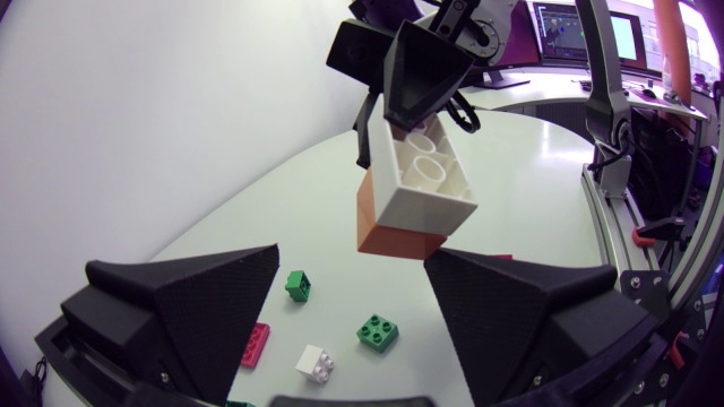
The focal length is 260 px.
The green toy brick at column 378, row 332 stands 23 mm high.
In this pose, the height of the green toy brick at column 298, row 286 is 31 mm.
